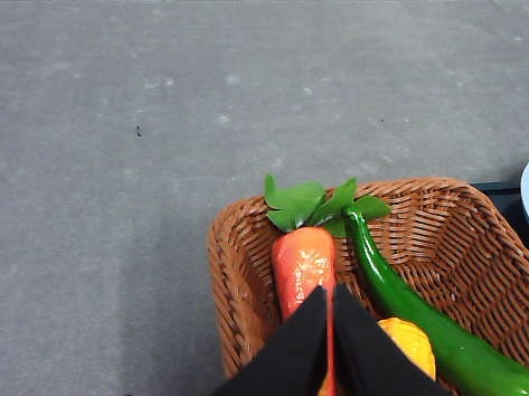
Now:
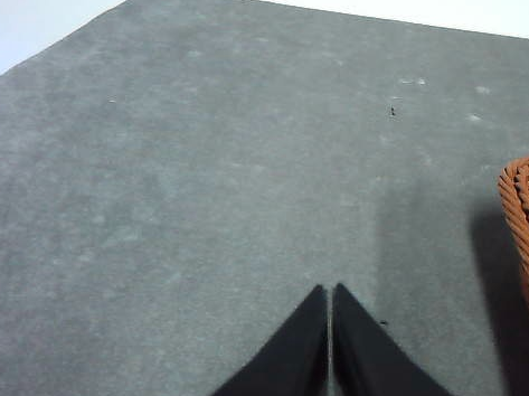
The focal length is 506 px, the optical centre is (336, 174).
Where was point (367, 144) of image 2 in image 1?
[110, 184]
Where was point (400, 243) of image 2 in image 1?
[145, 298]
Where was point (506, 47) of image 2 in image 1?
[258, 15]
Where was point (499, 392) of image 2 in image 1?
out of view
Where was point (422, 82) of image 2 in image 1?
[170, 82]
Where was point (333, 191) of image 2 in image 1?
[74, 256]
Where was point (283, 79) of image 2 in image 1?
[8, 117]
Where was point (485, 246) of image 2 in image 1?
hidden
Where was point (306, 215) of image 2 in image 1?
[44, 296]
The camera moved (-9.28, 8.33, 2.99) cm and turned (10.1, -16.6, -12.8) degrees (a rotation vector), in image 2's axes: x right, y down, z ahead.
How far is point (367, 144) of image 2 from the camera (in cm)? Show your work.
Same point in image 1: (110, 184)
Lens distortion: small
Without the rotation = (110, 184) rotated by (-10.1, 16.6, 12.8) degrees = (261, 238)
Shift in x = 261 - 367 = -106 px
Pixels from centre = 261 - 336 = -75 px
Depth = (focal length * move right - pixels from centre * move ahead) / shift = (506 * (-9.28) - (-75) * 2.99) / (-106) = (-4695.68 - (-224.25)) / (-106) = -4471.43 / (-106) = 42.2 cm
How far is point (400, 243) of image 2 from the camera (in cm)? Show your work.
Same point in image 1: (145, 298)
Lens distortion: small
Without the rotation = (145, 298) rotated by (-10.1, 16.6, 12.8) degrees = (262, 355)
Shift in x = 262 - 400 = -138 px
Pixels from centre = 262 - 336 = -74 px
Depth = (focal length * move right - pixels from centre * move ahead) / shift = (506 * (-9.28) - (-74) * 2.99) / (-138) = (-4695.68 - (-221.26)) / (-138) = -4474.42 / (-138) = 32.4 cm
